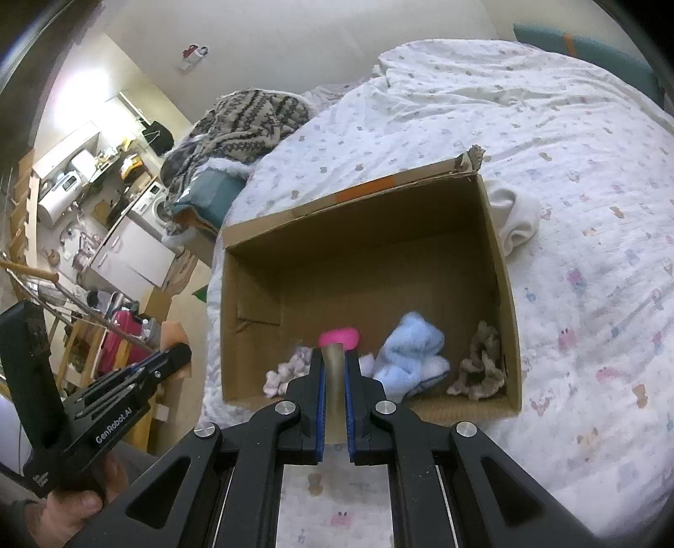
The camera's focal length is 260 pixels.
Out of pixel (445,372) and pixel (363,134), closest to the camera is pixel (445,372).
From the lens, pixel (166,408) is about 121.6 cm away.
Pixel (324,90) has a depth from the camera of 112.8 cm.
